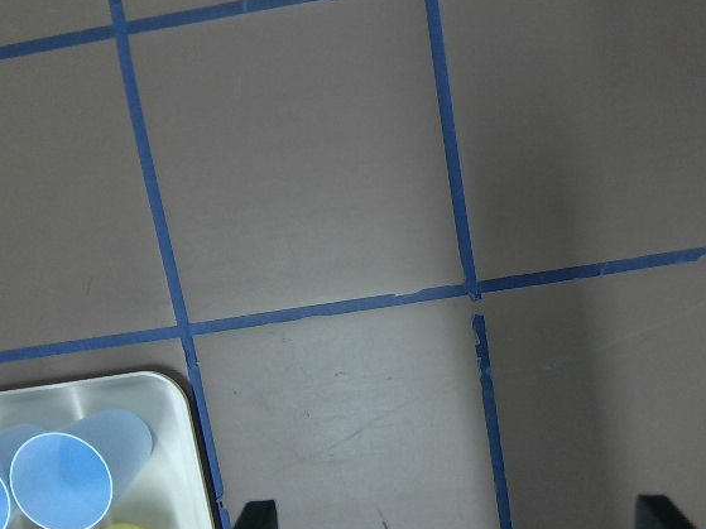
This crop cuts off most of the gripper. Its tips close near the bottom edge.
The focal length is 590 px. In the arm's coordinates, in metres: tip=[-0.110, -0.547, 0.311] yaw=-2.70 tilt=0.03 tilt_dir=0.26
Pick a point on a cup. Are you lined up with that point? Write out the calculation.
Cup: pixel (68, 475)
Going straight down, the gripper lands at: (438, 328)
Offset right in the image ≈ -0.299 m
Offset up in the image ≈ -0.111 m
Image right, in the arm's axes = (cos(yaw), sin(yaw)) = (cos(-2.70), sin(-2.70)) = (-0.904, -0.427)
Image up, in the arm's axes = (-sin(yaw), cos(yaw)) = (0.427, -0.904)
Move = offset right × image right + offset up × image up = -0.299 × (-0.904, -0.427) + (-0.111) × (0.427, -0.904) = (0.223, 0.228) m
Goal = tip + move = (-0.110, -0.547) + (0.223, 0.228) = (0.113, -0.319) m
Distance to move = √(0.223² + 0.228²) = 0.319 m
Lined up (within 0.02 m)? 0.319 ≥ 0.02, so no
